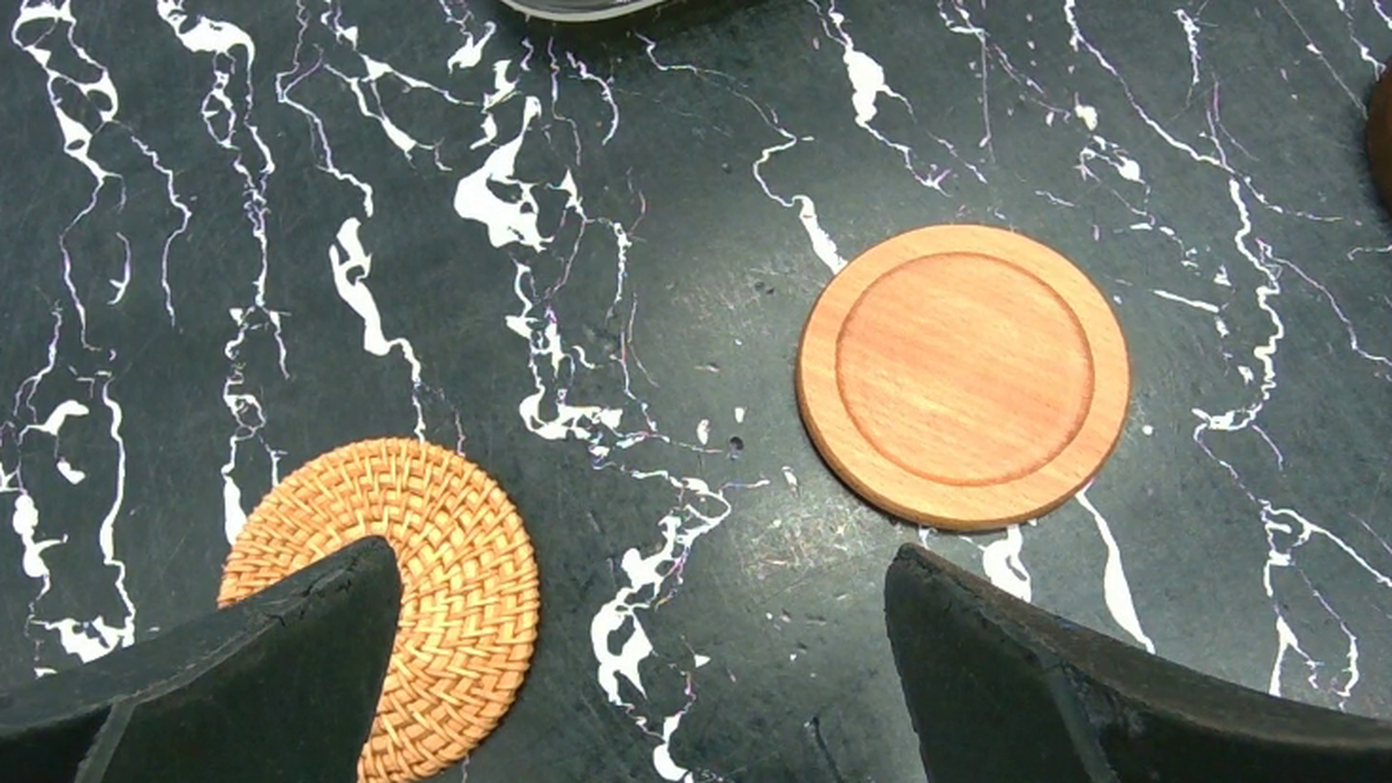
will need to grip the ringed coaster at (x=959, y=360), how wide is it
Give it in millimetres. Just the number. 88
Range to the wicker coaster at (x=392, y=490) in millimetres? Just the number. 241
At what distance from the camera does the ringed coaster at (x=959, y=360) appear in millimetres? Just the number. 228
